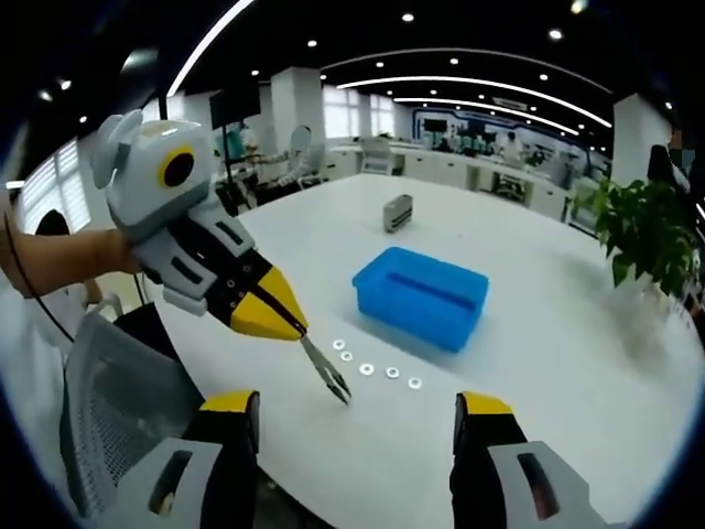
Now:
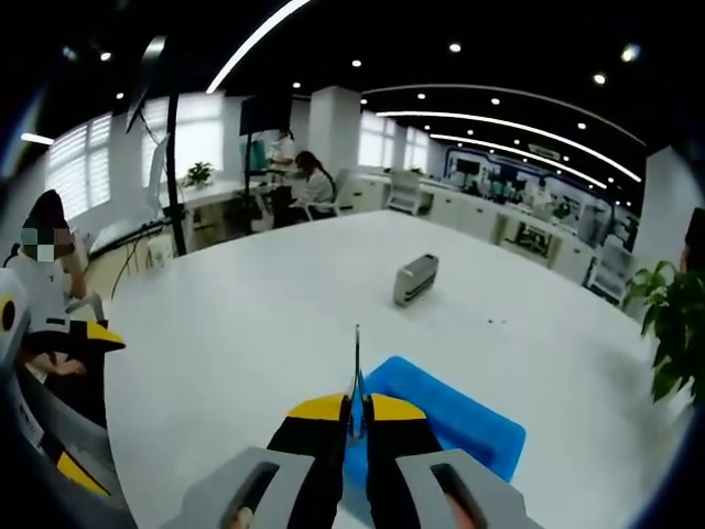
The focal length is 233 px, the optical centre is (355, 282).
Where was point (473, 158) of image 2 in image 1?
[439, 116]
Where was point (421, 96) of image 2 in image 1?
[379, 64]
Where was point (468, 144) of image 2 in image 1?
[433, 104]
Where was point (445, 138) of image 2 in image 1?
[409, 100]
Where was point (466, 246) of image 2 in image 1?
[436, 191]
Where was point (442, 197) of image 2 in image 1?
[413, 157]
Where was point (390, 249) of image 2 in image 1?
[373, 200]
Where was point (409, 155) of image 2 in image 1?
[375, 122]
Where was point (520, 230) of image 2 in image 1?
[496, 181]
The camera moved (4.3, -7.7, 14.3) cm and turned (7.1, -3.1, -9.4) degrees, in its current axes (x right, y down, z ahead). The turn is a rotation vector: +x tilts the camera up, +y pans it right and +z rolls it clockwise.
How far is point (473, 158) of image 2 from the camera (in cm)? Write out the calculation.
Same point in image 1: (439, 116)
Lens distortion: too large to triangulate
Estimated depth ≈ 500.8 cm
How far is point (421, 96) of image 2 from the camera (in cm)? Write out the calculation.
Same point in image 1: (379, 64)
Lens distortion: too large to triangulate
Estimated depth ≈ 312.4 cm
